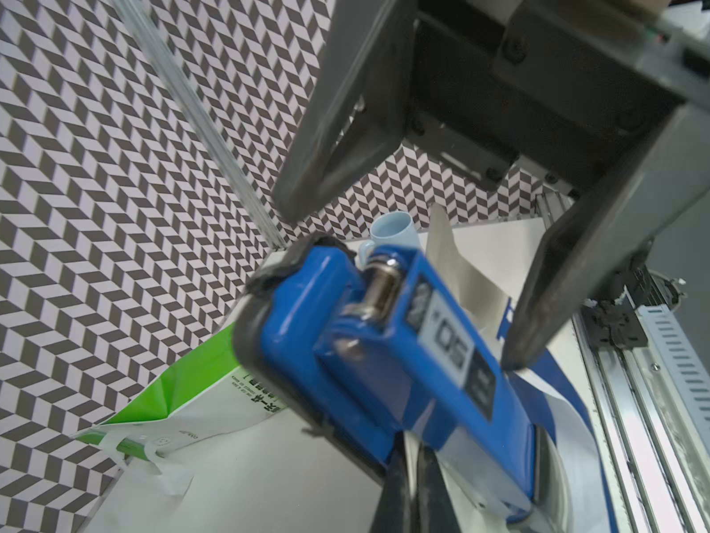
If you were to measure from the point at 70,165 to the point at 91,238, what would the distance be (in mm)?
105

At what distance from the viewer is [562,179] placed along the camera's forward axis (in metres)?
0.118

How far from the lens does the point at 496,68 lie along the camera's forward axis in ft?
0.323

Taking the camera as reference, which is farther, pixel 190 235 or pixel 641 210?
pixel 190 235

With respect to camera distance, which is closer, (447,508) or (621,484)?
(447,508)

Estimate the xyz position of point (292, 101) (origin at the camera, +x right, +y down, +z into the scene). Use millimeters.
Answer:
(-123, -321, 676)

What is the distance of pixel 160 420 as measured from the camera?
0.441 m

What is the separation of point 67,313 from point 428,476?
62.1 cm

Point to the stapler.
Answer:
(385, 351)

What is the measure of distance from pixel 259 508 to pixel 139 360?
34.3cm

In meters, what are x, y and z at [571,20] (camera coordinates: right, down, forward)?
(0.061, -0.065, 0.080)

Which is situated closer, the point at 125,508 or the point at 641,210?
the point at 641,210

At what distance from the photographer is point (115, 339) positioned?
1.826ft

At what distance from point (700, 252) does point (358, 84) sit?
24.16 inches

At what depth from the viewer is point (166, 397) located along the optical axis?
45.9 cm

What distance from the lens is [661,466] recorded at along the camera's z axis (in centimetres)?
25.4

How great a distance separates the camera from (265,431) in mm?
470

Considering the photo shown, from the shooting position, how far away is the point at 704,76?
0.256 feet
